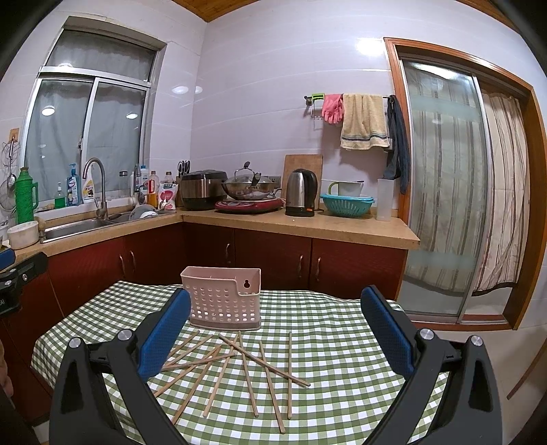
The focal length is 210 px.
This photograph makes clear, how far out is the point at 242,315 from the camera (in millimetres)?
466

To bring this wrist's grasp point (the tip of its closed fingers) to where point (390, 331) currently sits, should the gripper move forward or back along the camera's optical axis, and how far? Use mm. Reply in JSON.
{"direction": "back", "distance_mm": 52}

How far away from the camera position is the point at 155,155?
54.82 inches

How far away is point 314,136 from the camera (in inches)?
48.98

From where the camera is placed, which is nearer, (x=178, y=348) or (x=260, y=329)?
(x=178, y=348)

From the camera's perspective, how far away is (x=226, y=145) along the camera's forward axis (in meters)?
1.54

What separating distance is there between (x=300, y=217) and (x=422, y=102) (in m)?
1.35

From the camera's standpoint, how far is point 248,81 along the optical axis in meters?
1.35

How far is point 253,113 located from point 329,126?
0.59 meters

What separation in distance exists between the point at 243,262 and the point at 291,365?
0.63m

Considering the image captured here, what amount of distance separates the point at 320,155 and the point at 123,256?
4.039 ft

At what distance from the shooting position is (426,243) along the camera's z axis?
1.26m

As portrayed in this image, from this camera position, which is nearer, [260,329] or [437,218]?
[260,329]

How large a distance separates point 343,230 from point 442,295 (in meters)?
1.32

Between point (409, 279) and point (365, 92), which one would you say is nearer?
point (365, 92)

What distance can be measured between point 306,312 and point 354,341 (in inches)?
6.68

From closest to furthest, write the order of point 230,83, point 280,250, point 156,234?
point 280,250
point 156,234
point 230,83

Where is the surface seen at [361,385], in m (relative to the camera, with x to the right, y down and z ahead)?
(0.163, 0.290, 0.290)

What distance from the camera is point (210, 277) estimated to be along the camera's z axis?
1.648 feet

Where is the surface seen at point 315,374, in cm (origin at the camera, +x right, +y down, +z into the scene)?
(8.0, 27.9, 33.4)

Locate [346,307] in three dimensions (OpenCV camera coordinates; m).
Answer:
(0.212, 0.226, 0.571)

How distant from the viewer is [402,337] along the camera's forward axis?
0.226ft

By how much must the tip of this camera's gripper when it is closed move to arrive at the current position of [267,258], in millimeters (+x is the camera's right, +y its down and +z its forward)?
(-33, 81, 766)

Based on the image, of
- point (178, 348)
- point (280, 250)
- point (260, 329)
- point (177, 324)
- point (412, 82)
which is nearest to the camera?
point (177, 324)

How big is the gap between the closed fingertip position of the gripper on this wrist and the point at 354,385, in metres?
0.34

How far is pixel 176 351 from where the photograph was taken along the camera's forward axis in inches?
14.58

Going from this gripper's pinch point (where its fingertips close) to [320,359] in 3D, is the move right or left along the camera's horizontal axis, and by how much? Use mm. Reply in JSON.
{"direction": "right", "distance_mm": 95}
